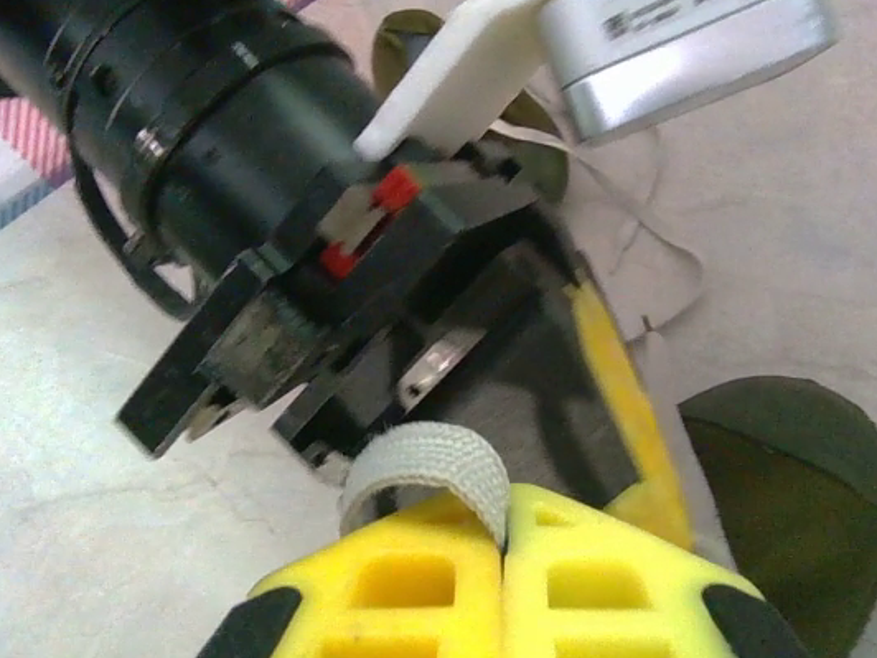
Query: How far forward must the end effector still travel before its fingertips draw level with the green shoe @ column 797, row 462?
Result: ~11.4cm
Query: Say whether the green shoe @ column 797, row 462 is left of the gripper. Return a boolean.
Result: false
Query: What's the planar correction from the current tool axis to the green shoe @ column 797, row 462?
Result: right 11.0cm / down 9.4cm
